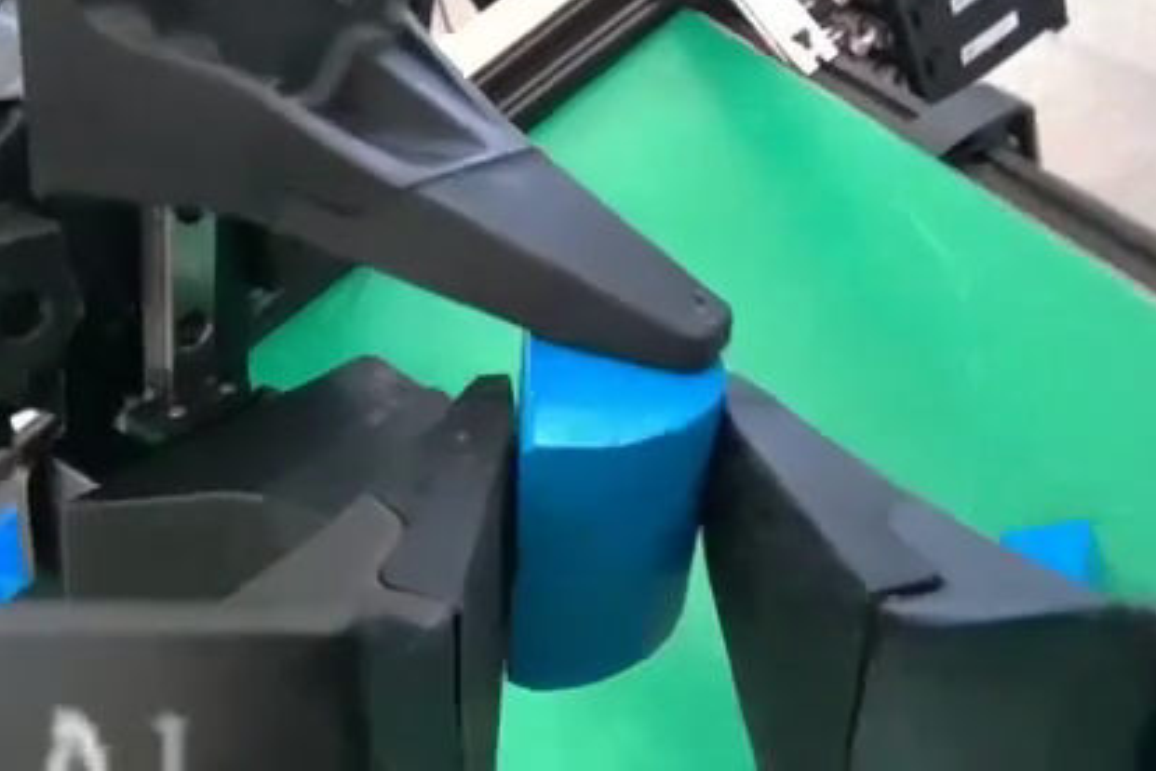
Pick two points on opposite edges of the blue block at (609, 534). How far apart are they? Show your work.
True span ~ 3.4 cm
Opposite edges: (598, 680), (624, 363)
Apparent span = sqrt((624 - 598)**2 + (680 - 363)**2) = 318 px
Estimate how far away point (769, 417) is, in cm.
9.2
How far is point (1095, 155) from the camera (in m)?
1.095
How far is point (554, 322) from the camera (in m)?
0.101
